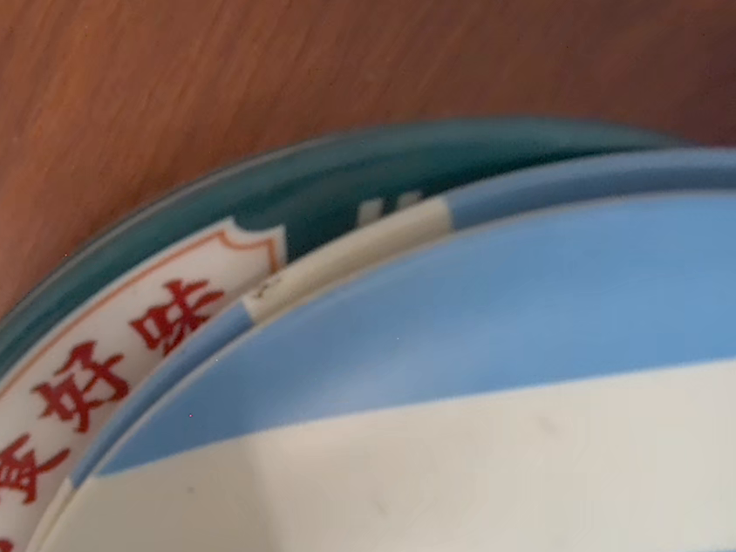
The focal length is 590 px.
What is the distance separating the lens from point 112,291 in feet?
0.235

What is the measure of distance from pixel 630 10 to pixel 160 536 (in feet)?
0.395

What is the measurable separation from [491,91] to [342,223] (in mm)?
55

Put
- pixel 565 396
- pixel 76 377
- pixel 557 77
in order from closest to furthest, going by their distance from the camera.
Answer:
pixel 76 377, pixel 565 396, pixel 557 77

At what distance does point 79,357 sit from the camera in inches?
2.84

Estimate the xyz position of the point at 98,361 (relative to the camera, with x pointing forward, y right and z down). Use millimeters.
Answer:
(74, -36, 11)

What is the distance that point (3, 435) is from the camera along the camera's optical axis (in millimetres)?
70

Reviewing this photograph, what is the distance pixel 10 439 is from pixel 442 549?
6.6 centimetres

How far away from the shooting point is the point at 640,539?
0.101 meters

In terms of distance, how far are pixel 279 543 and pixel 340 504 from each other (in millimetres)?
11

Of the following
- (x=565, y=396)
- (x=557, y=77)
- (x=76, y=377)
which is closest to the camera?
(x=76, y=377)

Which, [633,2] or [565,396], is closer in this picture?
[565,396]

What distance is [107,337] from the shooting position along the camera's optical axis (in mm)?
73

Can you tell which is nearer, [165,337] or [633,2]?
[165,337]

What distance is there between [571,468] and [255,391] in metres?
0.047

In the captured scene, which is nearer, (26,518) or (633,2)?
(26,518)

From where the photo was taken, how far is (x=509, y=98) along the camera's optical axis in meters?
0.128

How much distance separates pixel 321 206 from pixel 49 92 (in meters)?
0.056

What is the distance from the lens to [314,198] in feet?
0.264

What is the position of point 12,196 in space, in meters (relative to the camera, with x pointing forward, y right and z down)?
(0.096, -0.064, -0.015)

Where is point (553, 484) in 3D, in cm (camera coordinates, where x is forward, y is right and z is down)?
(9.6, 2.5, 2.9)

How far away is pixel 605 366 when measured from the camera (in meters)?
0.094

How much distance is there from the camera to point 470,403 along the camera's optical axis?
0.090 meters
